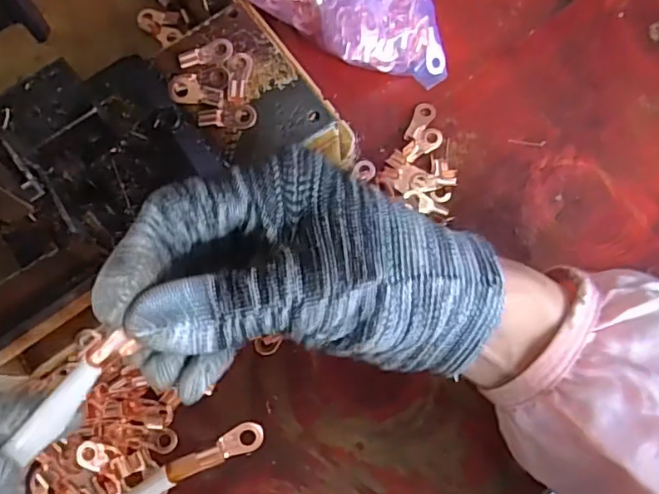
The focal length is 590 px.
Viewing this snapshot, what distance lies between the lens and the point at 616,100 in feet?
1.081

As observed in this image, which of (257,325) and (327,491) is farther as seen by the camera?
(327,491)

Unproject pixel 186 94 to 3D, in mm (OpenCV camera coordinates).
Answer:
(-65, -70, 269)

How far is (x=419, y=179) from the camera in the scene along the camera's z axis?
32.2 centimetres

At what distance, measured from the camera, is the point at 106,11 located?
341 millimetres

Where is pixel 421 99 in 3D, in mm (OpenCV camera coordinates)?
(52, -84, 336)

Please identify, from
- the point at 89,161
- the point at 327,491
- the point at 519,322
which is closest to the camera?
the point at 519,322

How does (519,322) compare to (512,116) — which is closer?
(519,322)

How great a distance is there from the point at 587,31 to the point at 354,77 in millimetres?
138

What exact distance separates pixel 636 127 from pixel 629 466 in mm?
208

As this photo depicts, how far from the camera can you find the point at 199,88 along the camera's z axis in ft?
0.887

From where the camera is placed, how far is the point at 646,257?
0.307 meters

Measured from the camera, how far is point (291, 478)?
0.286 metres

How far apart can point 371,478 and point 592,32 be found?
278 millimetres

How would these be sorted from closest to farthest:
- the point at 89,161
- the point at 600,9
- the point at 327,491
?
1. the point at 89,161
2. the point at 327,491
3. the point at 600,9

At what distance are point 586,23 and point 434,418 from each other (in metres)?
0.243

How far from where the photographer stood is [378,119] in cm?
33.3

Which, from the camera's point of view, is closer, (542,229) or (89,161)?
(89,161)

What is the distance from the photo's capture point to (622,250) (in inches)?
12.09

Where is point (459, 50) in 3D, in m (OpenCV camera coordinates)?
(0.075, -0.114, 0.341)

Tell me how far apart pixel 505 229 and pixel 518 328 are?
119 millimetres

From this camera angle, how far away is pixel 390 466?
28.5cm

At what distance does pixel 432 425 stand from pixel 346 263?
0.483ft
